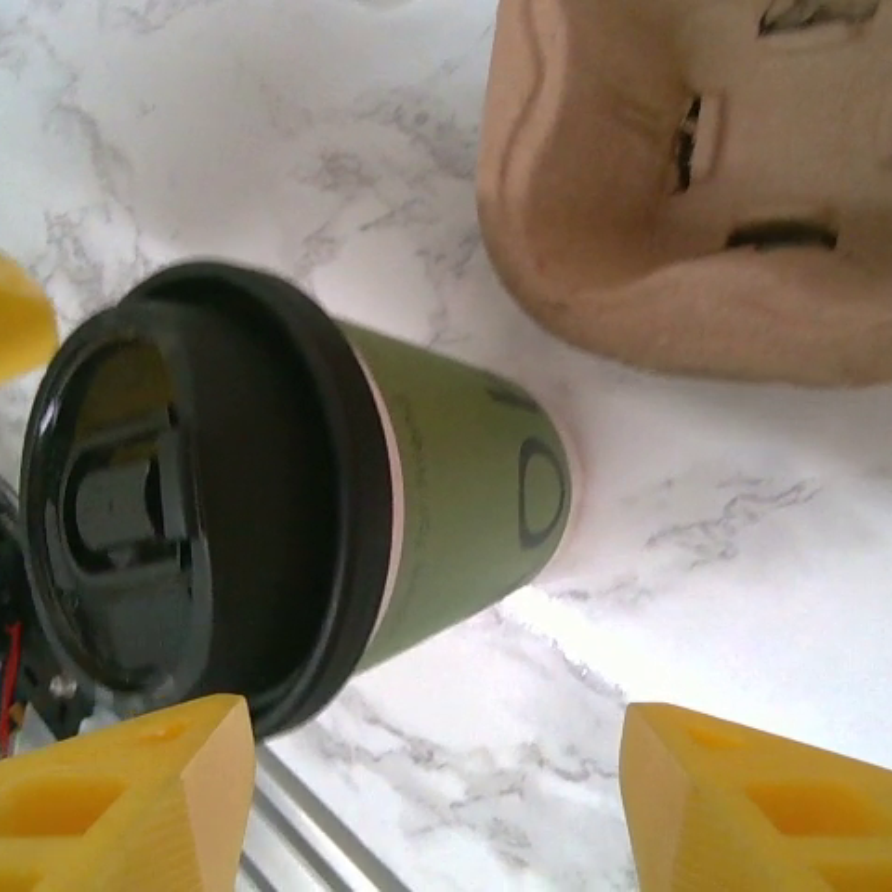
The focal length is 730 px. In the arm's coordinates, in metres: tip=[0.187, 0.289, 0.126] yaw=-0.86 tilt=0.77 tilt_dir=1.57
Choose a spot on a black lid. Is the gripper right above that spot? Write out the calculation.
Black lid: pixel (207, 478)
Where the gripper would land: (708, 610)
Offset right in the picture ~ -0.036 m
Offset up in the picture ~ 0.033 m
Picture right, in the arm's axes = (cos(yaw), sin(yaw)) = (cos(-0.86), sin(-0.86)) = (0.652, -0.758)
Picture up, in the arm's axes = (-sin(yaw), cos(yaw)) = (0.758, 0.652)
Move = offset right * picture right + offset up * picture up = -0.036 * (0.652, -0.758) + 0.033 * (0.758, 0.652) = (0.002, 0.049) m
Target = tip + move = (0.187, 0.289) + (0.002, 0.049) = (0.189, 0.338) m
Length of the move = sqrt(0.002**2 + 0.049**2) = 0.049 m
Lined up (within 0.02 m)? 0.049 >= 0.02, so no
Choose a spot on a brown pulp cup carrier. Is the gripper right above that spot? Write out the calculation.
Brown pulp cup carrier: pixel (757, 190)
Where the gripper would land: (708, 610)
Offset right in the picture ~ 0.019 m
Offset up in the picture ~ 0.096 m
Picture right, in the arm's axes = (cos(yaw), sin(yaw)) = (cos(-0.86), sin(-0.86)) = (0.652, -0.758)
Picture up, in the arm's axes = (-sin(yaw), cos(yaw)) = (0.758, 0.652)
Move = offset right * picture right + offset up * picture up = 0.019 * (0.652, -0.758) + 0.096 * (0.758, 0.652) = (0.085, 0.048) m
Target = tip + move = (0.187, 0.289) + (0.085, 0.048) = (0.272, 0.337) m
Length of the move = sqrt(0.085**2 + 0.048**2) = 0.098 m
Lined up (within 0.02 m)? 0.098 >= 0.02, so no
